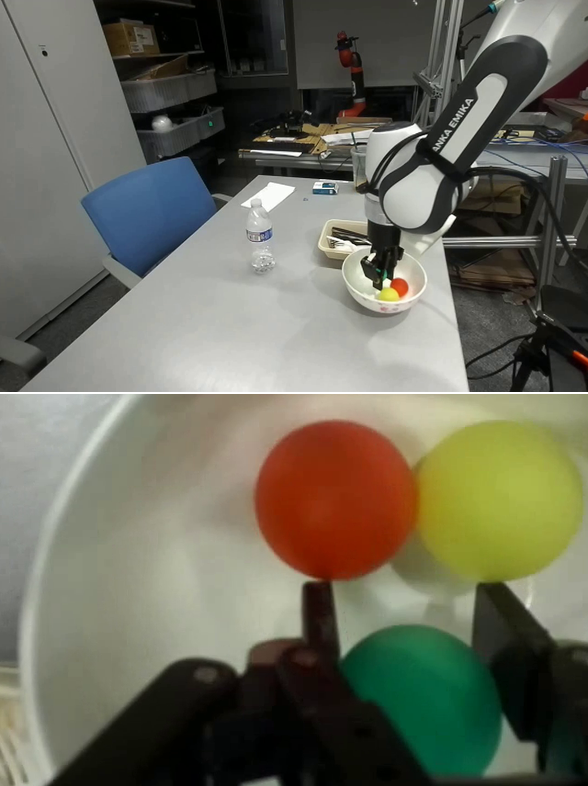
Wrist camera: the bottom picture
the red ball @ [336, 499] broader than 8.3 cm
No.
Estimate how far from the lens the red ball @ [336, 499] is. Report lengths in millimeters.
Roughly 163 mm.
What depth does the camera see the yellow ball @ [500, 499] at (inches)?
Roughly 6.5 in.
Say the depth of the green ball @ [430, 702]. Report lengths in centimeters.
Roughly 15.0 cm.
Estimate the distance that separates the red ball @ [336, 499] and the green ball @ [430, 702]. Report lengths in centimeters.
Roughly 5.2 cm.
